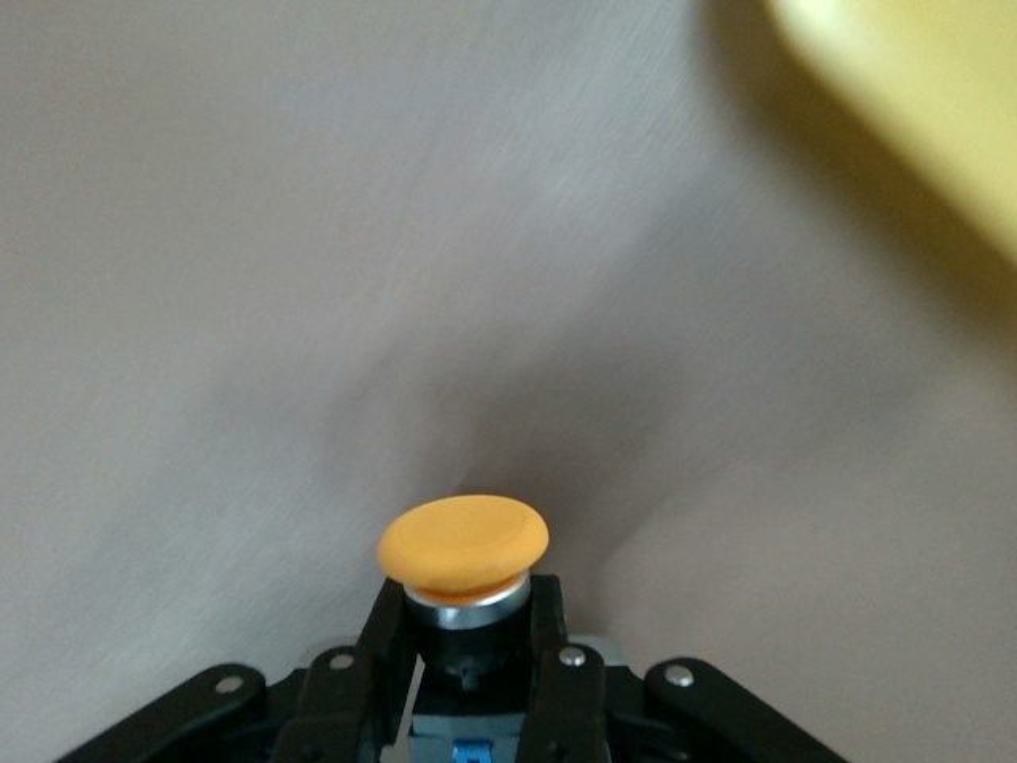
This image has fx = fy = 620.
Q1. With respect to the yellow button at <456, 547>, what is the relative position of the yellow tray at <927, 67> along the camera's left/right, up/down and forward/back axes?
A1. right by 116 millimeters, up by 115 millimeters, forward by 22 millimeters

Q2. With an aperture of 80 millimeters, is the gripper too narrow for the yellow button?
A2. no

